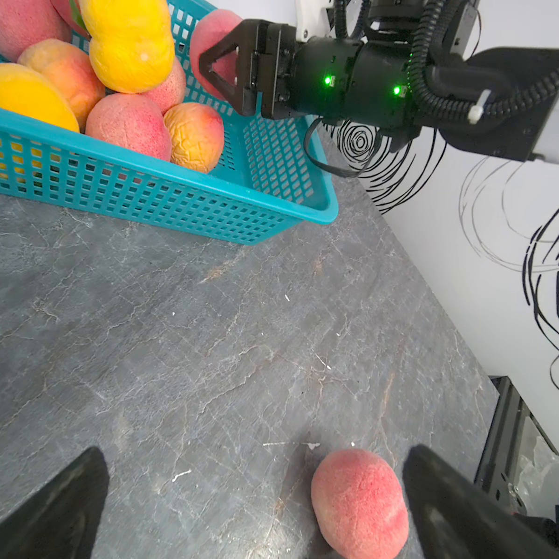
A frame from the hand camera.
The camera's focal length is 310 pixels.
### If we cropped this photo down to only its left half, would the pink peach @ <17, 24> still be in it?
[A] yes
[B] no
A

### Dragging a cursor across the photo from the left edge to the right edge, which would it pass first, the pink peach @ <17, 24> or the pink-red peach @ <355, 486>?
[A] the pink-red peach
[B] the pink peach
B

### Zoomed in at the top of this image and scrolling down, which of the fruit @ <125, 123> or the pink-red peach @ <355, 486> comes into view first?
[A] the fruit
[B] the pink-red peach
A

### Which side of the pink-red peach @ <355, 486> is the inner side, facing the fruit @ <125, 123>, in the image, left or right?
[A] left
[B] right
A

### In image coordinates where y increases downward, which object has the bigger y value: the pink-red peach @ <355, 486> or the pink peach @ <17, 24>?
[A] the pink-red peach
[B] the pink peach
A

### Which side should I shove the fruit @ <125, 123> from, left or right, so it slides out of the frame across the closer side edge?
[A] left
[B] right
B

